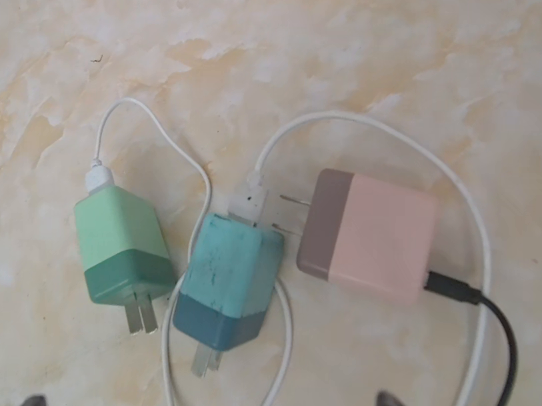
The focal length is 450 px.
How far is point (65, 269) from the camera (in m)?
0.253
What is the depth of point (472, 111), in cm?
19.2
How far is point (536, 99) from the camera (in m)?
0.184
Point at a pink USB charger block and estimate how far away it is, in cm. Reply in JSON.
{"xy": [373, 221], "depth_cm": 17.0}
